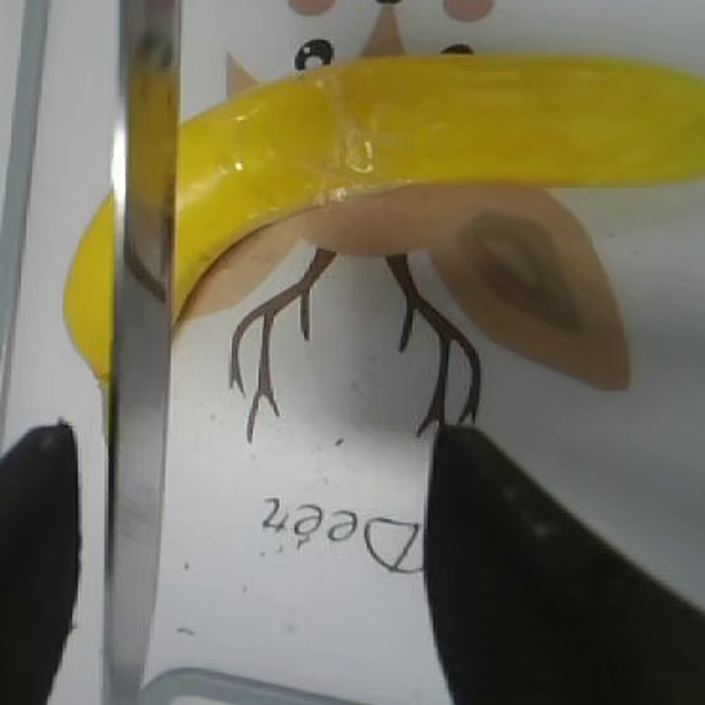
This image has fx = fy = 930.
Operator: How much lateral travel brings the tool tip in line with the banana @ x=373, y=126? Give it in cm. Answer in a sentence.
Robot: In the left-right direction, the banana @ x=373, y=126 is displaced from the claw by 3.1 centimeters to the right.
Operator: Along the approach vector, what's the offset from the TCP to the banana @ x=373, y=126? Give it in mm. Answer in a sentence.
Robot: Measured along the approach axis, the fingertips are short of the banana @ x=373, y=126 by 123 millimeters.
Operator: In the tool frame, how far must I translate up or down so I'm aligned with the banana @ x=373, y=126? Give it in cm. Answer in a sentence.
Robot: The up/down offset of the banana @ x=373, y=126 from the tool axis, in the gripper's own frame, is 2.2 centimeters up.
